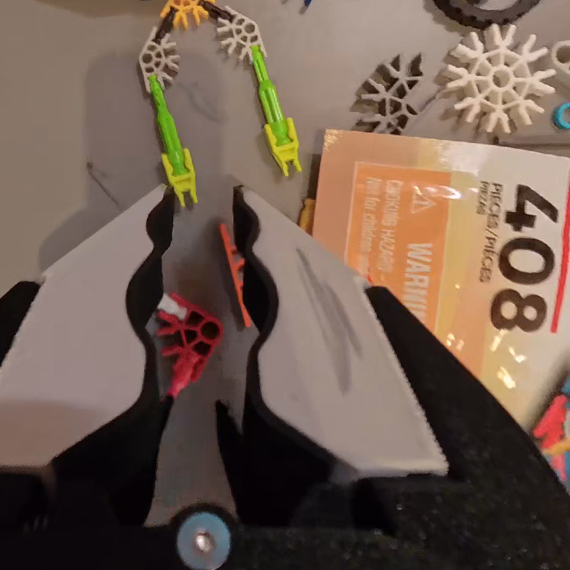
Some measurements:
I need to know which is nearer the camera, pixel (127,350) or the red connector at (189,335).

pixel (127,350)

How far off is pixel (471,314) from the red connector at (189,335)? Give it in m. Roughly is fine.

0.10

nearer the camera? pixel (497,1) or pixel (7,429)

pixel (7,429)

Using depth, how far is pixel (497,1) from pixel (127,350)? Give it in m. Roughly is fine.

0.18

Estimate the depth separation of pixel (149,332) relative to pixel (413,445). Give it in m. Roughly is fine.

0.10

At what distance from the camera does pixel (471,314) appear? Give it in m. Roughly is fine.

0.17

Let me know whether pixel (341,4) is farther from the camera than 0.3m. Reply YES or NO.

NO.

